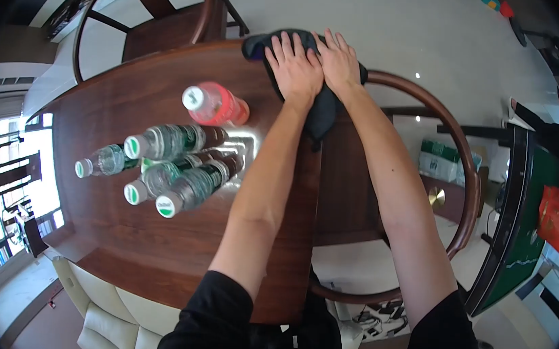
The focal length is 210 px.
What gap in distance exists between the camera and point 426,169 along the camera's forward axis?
3.407 ft

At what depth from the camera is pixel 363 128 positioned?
30.3 centimetres

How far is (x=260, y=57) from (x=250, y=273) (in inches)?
16.25

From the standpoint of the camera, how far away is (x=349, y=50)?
1.203 feet

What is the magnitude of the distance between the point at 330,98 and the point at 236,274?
37.5 centimetres

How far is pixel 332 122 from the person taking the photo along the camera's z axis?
1.438 ft

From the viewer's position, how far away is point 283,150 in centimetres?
31.8

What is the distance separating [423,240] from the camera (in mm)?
188

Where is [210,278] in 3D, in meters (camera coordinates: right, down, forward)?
(-0.082, 0.122, 0.216)

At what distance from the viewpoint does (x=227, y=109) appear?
0.285m

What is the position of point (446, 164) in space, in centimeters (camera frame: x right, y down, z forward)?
(87.0, -6.6, 82.8)

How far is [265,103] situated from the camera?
0.433 m

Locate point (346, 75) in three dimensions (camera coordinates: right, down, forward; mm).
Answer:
(126, -189, 350)

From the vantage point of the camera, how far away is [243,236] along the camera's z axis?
24.7 cm

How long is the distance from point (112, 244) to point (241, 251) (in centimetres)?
74.0
